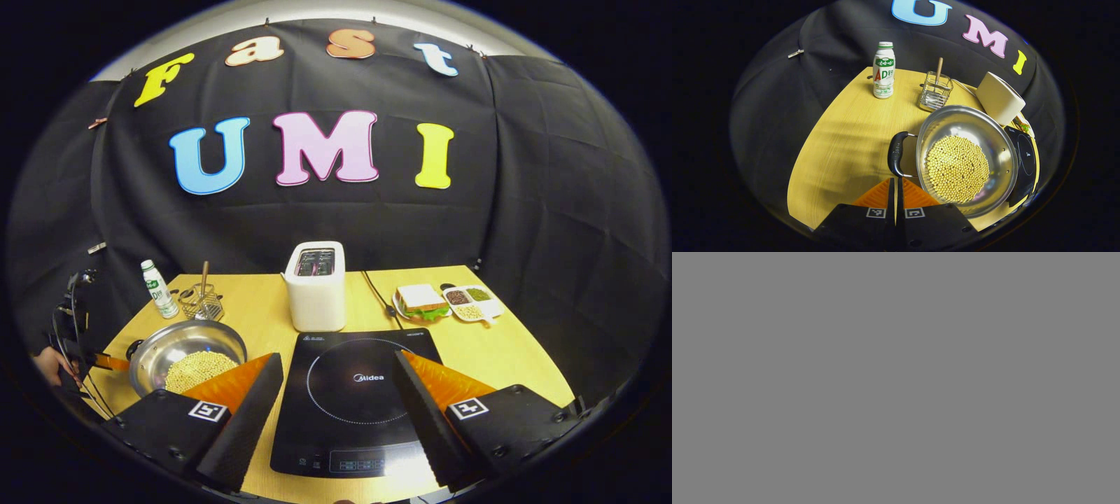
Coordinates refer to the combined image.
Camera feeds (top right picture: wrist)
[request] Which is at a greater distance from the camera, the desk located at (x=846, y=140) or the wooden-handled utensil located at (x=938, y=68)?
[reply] wooden-handled utensil
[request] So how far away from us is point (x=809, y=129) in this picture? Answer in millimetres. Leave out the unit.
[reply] 536
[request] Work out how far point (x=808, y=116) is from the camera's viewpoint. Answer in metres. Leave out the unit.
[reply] 0.505
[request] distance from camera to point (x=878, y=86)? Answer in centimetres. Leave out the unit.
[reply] 28.8
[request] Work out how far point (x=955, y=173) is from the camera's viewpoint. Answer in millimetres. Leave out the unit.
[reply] 197
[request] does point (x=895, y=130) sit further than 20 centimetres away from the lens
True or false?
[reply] True.
